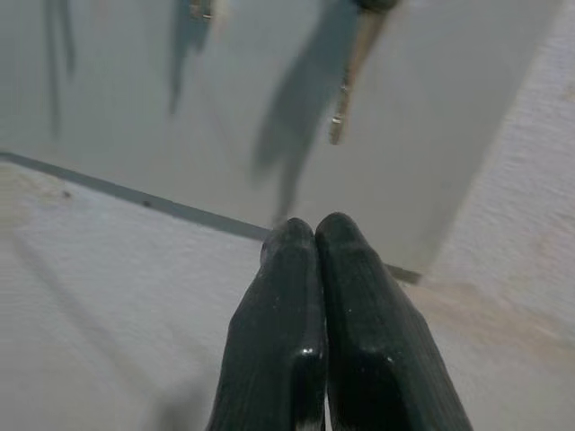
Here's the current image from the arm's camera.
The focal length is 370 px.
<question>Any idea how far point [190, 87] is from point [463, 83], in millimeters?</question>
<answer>118 mm.</answer>
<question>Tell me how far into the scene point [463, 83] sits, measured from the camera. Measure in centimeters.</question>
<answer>14.3 cm.</answer>
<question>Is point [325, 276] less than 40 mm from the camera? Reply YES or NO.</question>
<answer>NO.</answer>
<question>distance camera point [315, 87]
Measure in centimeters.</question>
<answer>15.7 cm.</answer>
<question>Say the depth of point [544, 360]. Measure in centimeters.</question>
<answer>20.0 cm.</answer>
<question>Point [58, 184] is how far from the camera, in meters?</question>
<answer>0.225 m.</answer>
